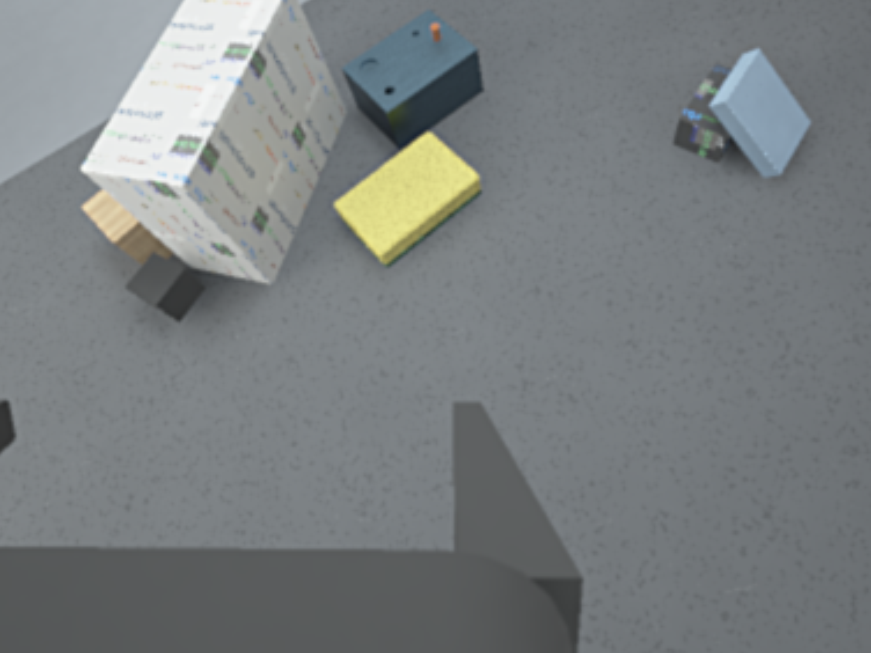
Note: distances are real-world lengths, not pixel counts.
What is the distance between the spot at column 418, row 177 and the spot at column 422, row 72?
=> 8.9 centimetres.
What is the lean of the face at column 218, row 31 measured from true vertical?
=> 90°.
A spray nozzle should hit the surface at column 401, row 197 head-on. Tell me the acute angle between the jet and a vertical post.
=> 0°.
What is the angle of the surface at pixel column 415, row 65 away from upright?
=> 90°.
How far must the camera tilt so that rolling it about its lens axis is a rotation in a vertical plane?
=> 66°.
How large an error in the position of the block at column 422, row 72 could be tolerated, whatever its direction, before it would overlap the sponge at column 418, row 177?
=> 1.9 centimetres.
